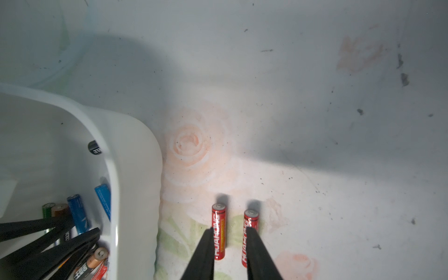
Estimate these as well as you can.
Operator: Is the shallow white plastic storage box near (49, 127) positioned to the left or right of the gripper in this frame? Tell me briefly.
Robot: It's left for the shallow white plastic storage box.
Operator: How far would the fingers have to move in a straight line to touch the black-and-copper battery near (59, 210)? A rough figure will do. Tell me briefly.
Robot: Around 206 mm to the black-and-copper battery near (59, 210).
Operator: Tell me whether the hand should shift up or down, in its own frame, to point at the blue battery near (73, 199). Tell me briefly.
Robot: It's down in the gripper's frame.
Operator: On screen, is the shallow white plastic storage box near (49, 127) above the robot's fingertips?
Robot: Yes.
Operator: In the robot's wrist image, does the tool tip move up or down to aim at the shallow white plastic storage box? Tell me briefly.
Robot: Up.
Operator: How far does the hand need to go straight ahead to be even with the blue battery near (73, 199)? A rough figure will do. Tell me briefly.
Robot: About 70 mm.
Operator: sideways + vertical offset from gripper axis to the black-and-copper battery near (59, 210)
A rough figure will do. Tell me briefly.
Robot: Move 188 mm left and 55 mm down.
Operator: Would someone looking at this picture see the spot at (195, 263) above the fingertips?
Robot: No.
